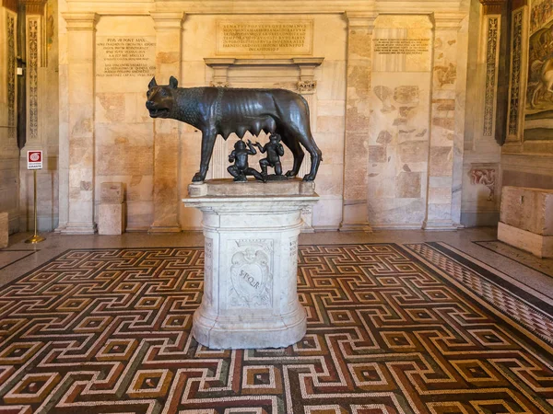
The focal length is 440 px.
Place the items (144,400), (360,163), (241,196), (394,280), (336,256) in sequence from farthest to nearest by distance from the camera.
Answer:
(360,163) > (336,256) > (394,280) > (241,196) > (144,400)

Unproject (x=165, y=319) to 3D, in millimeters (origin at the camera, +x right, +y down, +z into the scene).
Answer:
(-1099, 1117, 4309)

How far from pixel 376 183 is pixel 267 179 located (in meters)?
5.49

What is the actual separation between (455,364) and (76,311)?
11.9ft

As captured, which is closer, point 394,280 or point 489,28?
point 394,280

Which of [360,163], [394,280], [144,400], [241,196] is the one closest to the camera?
[144,400]

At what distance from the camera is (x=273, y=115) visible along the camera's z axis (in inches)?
150

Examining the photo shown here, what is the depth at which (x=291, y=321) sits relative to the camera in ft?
12.5

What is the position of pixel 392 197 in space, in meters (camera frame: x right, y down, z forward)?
(2.39, -0.20, 8.99)

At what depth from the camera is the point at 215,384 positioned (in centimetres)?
314

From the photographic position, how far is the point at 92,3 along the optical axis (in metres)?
8.39

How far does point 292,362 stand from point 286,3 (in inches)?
285

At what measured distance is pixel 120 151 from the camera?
8.73 metres

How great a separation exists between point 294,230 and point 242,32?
6.07m

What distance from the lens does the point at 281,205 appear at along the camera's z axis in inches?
142

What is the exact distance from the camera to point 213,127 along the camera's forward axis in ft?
12.2

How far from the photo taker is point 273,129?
388 cm

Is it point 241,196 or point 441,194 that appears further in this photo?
point 441,194

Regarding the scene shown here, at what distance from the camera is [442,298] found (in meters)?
4.93

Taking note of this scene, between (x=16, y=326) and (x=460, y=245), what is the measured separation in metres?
6.65

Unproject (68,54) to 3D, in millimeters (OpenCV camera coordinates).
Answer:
(-4045, -2969, 8477)

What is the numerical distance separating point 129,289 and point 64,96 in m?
5.27

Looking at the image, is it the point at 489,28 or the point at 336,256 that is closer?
the point at 336,256
